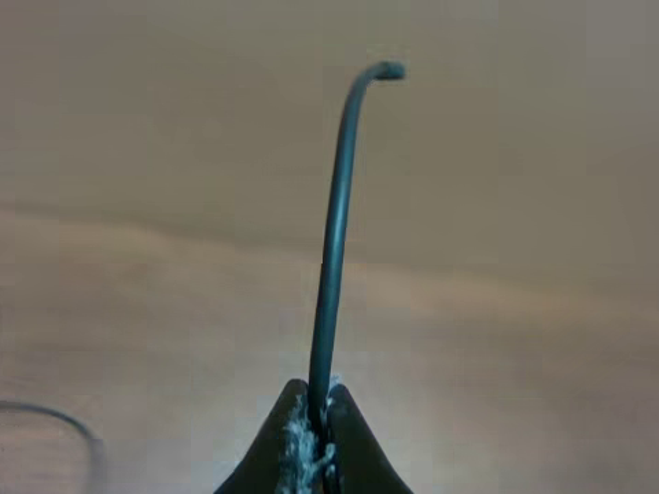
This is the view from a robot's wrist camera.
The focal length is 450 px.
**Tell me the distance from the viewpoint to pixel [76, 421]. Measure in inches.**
15 in

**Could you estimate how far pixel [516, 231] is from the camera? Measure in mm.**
602 mm

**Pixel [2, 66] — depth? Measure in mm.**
402 mm

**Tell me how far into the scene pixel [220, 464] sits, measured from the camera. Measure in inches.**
15 in

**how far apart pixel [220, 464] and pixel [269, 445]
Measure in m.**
0.37 m

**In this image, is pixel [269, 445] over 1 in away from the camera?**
Yes

